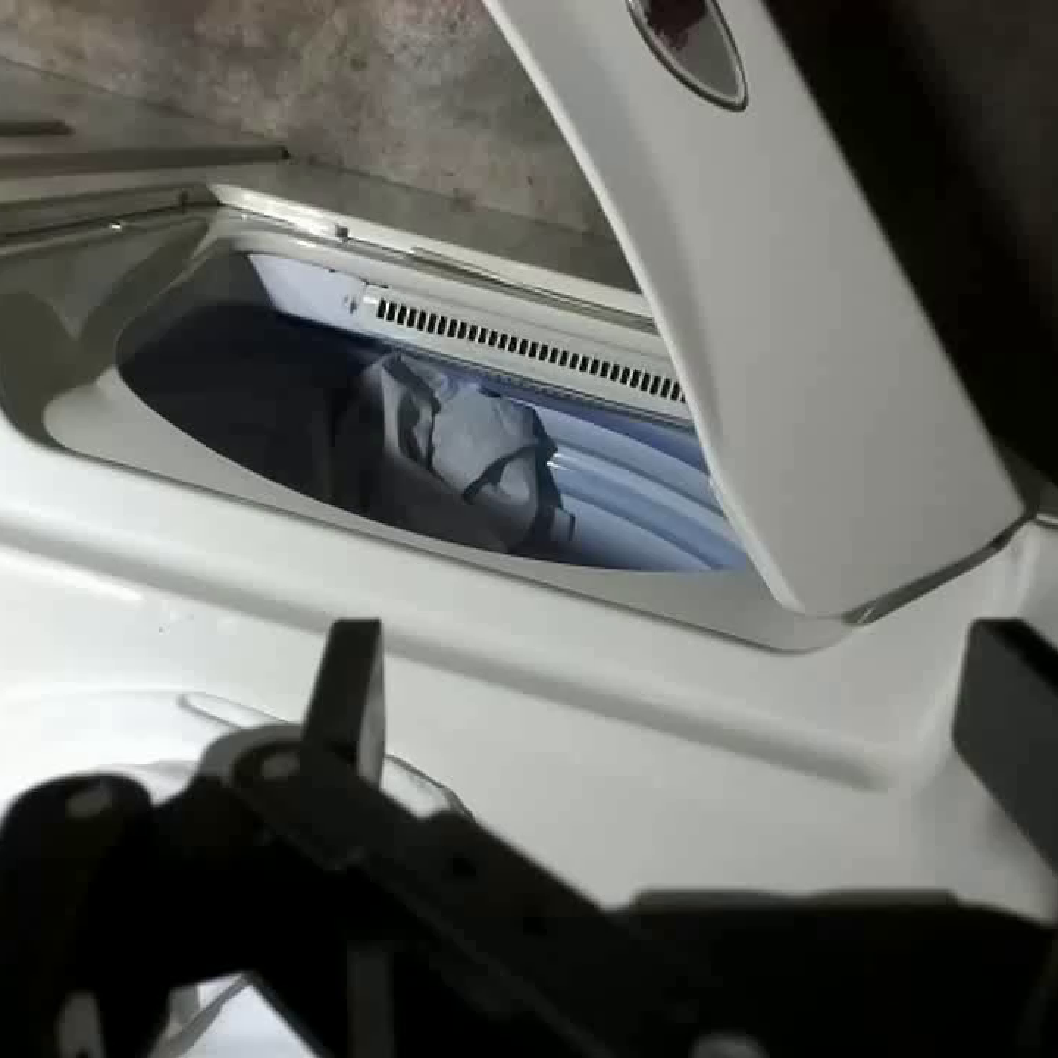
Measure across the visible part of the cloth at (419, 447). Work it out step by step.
Real size ~ 21.8 cm
Edges: (340, 421), (554, 492)
Apparent size = sqrt((554 - 340)**2 + (492 - 421)**2) = 225 px
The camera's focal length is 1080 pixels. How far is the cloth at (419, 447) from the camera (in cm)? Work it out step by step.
Depth = focal length * real size / apparent size = 1080 * 21.8 / 225 = 104.6 cm
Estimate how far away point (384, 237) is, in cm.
92.0
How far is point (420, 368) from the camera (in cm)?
102.5
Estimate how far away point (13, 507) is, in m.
0.52
